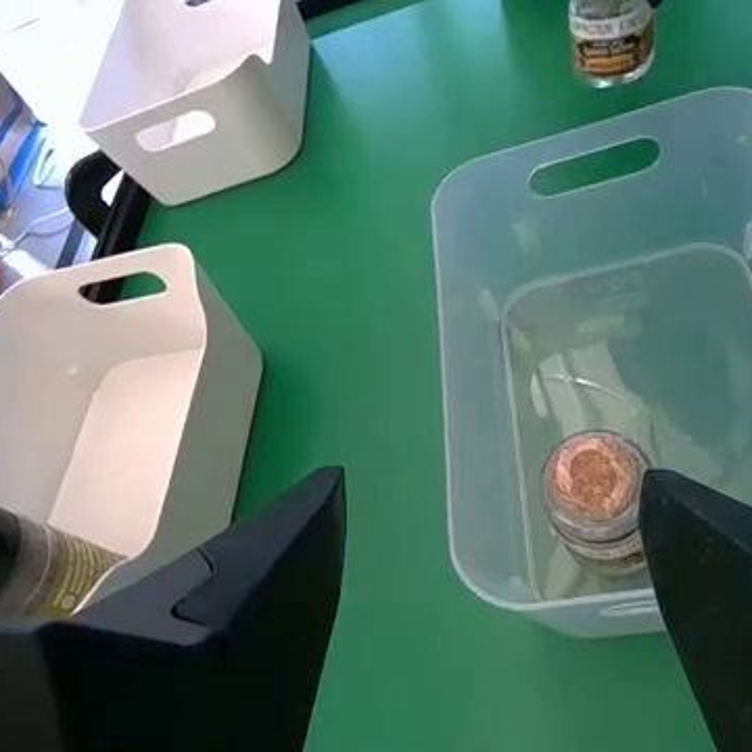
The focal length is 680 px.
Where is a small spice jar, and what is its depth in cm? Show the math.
Position in the image: (596, 468)
Edges: (591, 570), (597, 430)
Size in the image = sqrt((597 - 591)**2 + (570 - 430)**2) = 140 px
True size ~ 5.2 cm
Depth = focal length * true size / size in the image = 680 * 5.2 / 140 = 25.3 cm
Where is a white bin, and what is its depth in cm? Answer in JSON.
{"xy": [88, 431], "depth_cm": 41.5}
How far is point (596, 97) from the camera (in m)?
0.41
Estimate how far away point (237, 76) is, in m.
0.42
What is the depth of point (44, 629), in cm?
3.7
